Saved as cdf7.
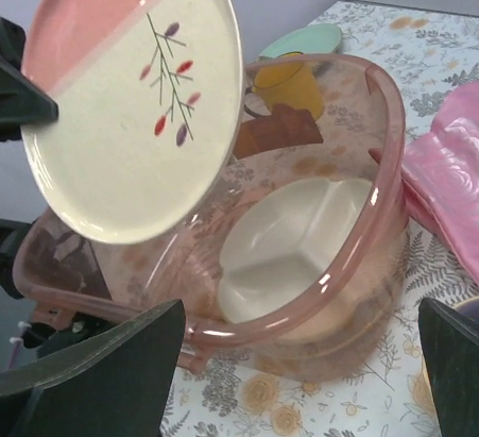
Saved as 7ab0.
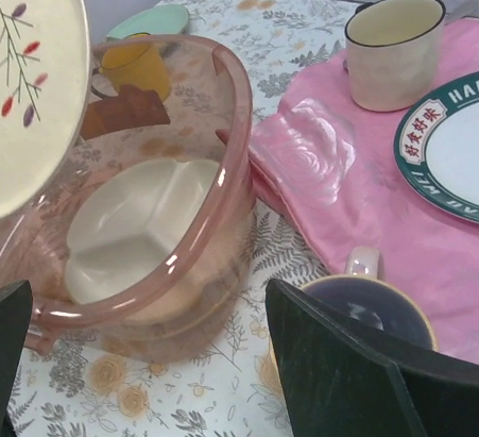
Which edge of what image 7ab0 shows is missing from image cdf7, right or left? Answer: right
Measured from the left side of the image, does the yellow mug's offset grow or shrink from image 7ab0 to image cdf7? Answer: grow
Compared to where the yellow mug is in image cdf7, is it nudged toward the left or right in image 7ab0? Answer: left
